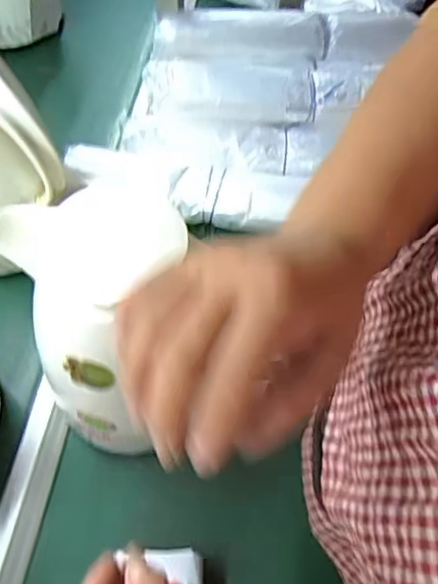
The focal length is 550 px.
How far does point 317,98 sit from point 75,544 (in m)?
0.553

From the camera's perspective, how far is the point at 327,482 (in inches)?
14.63

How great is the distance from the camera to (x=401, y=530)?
27.5 centimetres

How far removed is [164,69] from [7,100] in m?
0.232

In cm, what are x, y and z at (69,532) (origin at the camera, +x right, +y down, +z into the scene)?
(-14.1, 22.7, 53.0)

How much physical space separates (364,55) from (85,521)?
26.36 inches

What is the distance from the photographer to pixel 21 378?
1.988ft

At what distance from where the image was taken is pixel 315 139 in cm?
67.3

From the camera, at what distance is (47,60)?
831 millimetres

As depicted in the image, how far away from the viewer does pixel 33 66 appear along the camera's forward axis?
81.9 cm

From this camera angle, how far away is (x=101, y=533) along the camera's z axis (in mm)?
545

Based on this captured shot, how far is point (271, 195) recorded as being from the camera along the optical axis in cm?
64.6

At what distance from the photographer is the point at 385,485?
301mm

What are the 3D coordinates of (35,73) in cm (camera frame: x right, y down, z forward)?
(-27.3, -32.8, 82.0)

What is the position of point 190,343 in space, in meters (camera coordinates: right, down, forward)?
(-0.011, 0.020, 0.215)
